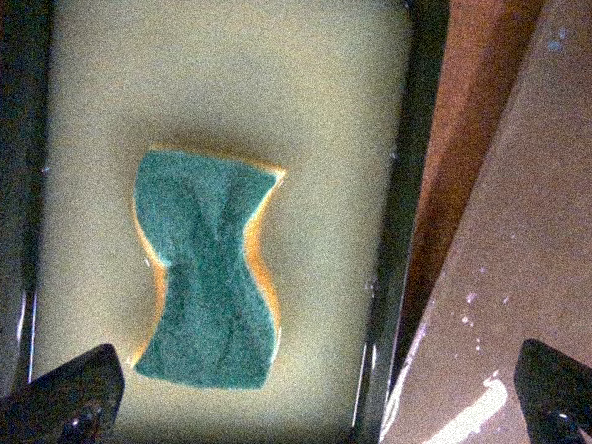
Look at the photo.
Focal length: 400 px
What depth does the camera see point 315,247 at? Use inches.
9.0 inches
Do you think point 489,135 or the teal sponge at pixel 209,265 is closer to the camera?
The teal sponge at pixel 209,265
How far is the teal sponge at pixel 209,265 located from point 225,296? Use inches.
0.7 inches
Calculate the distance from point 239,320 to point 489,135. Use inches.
7.2 inches
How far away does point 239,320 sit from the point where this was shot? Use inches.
7.9 inches
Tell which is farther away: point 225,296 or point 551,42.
Point 551,42
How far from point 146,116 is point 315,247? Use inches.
4.5 inches
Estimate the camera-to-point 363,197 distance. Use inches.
9.0 inches
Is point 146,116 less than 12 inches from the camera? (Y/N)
Y
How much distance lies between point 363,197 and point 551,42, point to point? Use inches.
6.1 inches
